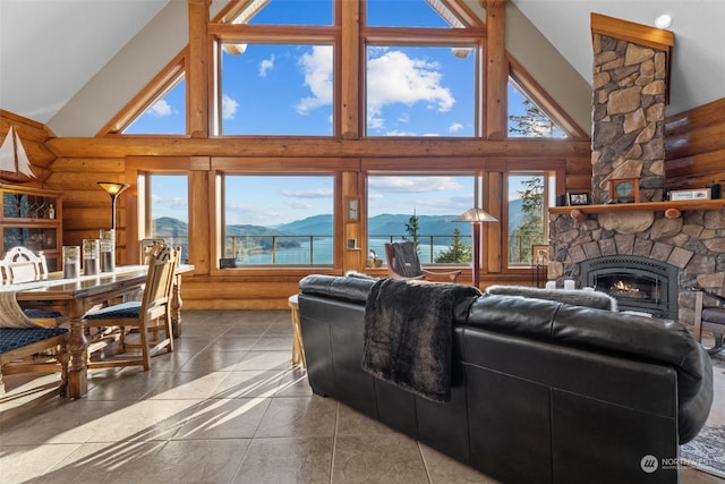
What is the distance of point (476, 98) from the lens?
5.59 m

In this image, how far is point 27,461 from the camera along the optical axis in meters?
1.84

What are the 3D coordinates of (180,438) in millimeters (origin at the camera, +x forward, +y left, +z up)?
(2039, 1052, -1134)

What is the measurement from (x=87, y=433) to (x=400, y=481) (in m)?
1.86

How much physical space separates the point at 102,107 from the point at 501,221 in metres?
6.23

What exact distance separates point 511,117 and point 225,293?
17.1 ft

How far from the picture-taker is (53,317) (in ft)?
10.00

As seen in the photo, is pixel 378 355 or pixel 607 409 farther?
pixel 378 355

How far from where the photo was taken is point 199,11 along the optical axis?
17.3ft

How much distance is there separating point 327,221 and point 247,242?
1.46 metres

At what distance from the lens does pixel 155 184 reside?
5.53 meters

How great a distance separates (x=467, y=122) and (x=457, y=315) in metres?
4.72

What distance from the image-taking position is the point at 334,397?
2.44m

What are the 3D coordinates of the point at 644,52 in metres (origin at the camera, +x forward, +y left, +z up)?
(4.33, -3.46, 2.32)

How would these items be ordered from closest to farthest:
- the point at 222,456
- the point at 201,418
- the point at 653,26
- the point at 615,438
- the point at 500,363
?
the point at 615,438 → the point at 500,363 → the point at 222,456 → the point at 201,418 → the point at 653,26

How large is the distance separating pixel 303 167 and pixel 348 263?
163cm

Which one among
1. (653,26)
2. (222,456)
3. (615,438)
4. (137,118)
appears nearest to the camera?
(615,438)

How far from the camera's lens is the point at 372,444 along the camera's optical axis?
1.96 metres

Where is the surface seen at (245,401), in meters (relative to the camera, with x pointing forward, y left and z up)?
(2.48, 0.83, -1.12)

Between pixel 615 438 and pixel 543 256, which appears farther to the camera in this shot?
pixel 543 256

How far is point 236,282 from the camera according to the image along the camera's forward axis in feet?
17.7

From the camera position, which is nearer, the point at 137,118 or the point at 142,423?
the point at 142,423

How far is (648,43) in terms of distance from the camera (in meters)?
4.26
